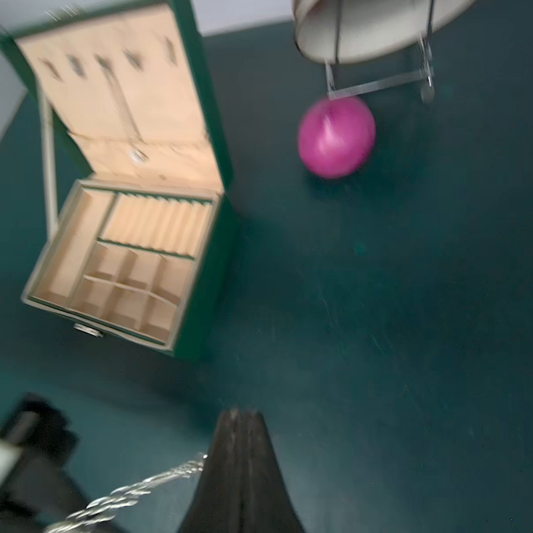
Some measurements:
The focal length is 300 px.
Looking at the magenta ball, how wide is it? Tell me briefly. Approximately 0.083 m.
i need the depth for the magenta ball
Tell me briefly. Roughly 0.319 m from the viewpoint.
